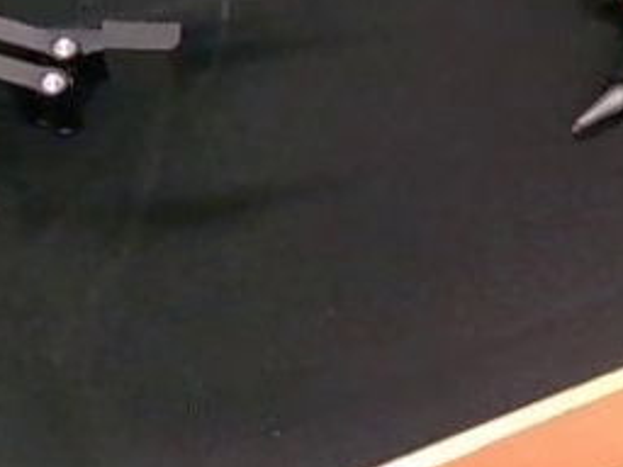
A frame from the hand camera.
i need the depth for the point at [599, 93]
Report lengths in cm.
35.4 cm
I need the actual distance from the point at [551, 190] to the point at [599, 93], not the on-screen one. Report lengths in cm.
4.8 cm
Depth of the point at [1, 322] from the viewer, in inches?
12.3 in
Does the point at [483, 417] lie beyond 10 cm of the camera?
yes
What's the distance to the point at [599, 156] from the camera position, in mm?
346 mm
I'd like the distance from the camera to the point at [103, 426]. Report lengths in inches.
11.0 in
